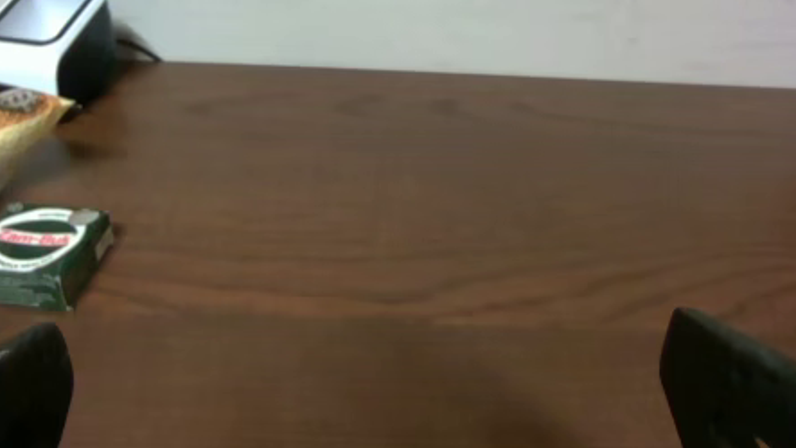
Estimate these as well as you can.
What's the left-right separation from the fingertips to the green ointment box @ (27, 265)? Reply in plain English.
Approximately 177mm to the left.

Find the distance between the green ointment box @ (27, 265) and the camera. Reply in plain English.
313mm or so.

